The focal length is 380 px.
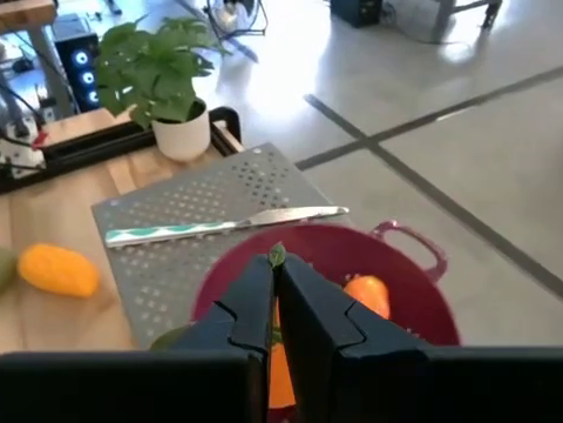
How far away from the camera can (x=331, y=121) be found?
7.522 feet

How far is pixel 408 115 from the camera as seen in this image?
2328 millimetres

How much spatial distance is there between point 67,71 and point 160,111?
1.888 m

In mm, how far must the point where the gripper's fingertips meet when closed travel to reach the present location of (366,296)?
155

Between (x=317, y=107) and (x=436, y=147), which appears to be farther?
(x=317, y=107)

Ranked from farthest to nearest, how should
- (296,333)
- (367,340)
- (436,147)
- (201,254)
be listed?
(436,147)
(201,254)
(296,333)
(367,340)

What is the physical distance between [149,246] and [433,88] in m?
2.607

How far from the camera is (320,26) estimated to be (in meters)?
3.334

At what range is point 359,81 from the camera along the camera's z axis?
262.9 centimetres

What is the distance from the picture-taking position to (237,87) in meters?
2.596

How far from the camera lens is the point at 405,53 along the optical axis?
9.648 feet

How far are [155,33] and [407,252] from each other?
134.0 cm

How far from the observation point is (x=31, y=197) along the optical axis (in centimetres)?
58.0

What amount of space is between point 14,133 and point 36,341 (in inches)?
16.15

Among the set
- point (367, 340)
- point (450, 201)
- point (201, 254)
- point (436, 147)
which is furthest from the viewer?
point (436, 147)

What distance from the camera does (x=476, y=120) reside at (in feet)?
7.513

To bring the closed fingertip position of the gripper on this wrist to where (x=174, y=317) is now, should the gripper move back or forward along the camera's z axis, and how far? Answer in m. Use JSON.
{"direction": "forward", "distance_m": 0.186}

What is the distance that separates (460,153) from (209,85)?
1.638 m

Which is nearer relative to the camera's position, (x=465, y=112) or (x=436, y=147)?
(x=436, y=147)

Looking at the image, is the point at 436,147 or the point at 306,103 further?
the point at 306,103

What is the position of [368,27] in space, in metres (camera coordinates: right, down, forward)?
(0.731, -1.553, 3.302)

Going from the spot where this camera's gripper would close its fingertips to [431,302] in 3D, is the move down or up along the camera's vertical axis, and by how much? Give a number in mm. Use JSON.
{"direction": "down", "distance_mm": 37}

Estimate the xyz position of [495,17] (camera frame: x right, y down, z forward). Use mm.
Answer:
(1724, -1572, 3245)

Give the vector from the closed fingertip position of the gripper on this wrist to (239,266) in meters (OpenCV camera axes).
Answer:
(-0.029, 0.019, 0.152)

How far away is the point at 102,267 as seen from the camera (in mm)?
489

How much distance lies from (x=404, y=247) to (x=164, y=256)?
1414 millimetres

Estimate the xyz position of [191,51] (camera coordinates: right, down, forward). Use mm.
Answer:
(-122, -217, 508)
